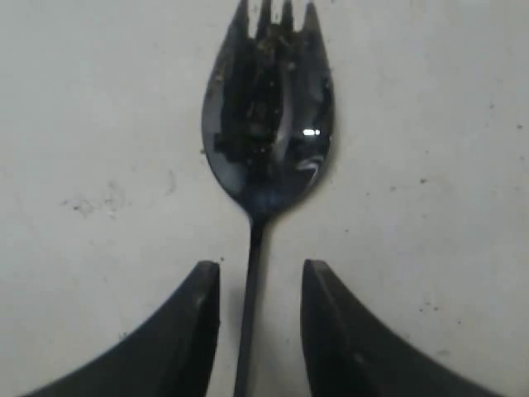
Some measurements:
How far is the spoon in front of your fingers, counting only the direction they point?
=> 0.6 inches
Sighting down the gripper, is the spoon within 1 inch of that line? (yes/no)
=> no
